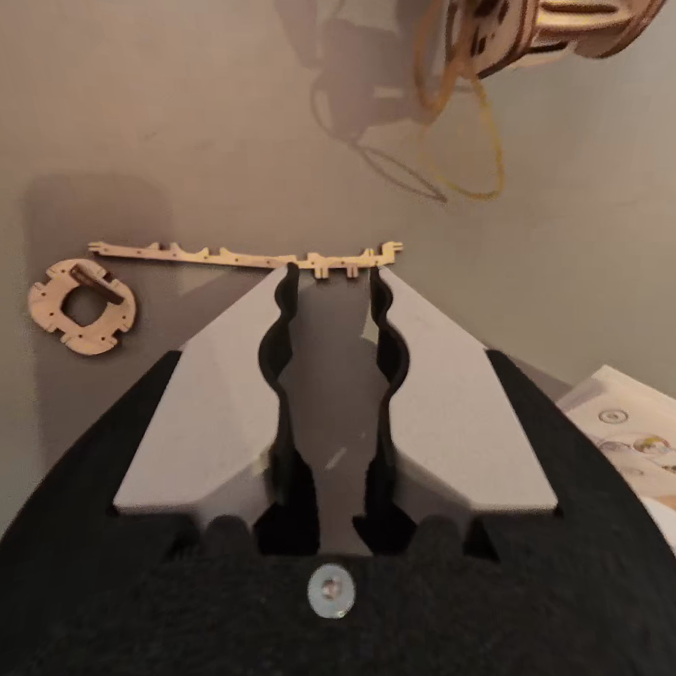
Q1. I'm wondering how far the long notched strip @ 243,258 is from the spot at 81,213. (Unit: centimetres) Tell me briefly.
A1. The distance is about 6 centimetres.

Q2. Order the spot at 599,620 and the spot at 418,137 by distance to the camera: which is closest? Tell me briefly.
A2. The spot at 599,620 sits closer.

Q3. Tell me the distance from the viewpoint to the long notched strip @ 243,258. (Unit: centimetres) Tell me briefly.
A3. I'd estimate 15 centimetres.

Q4. Range to the spot at 282,202? (Unit: centimetres) Tell me briefly.
A4. That's 16 centimetres.

Q5. From where this photo was taken, how far away is the spot at 300,124? (Unit: centimetres) Tell me briefly.
A5. Depth: 16 centimetres.

Q6. Which would the camera see as farther away: the spot at 355,267 or the spot at 604,500? Tell me briefly.
A6. The more distant is the spot at 355,267.

Q7. What's the camera depth reading for the spot at 81,213? (Unit: centimetres) Tell me briefly.
A7. The camera is 15 centimetres from the spot at 81,213.

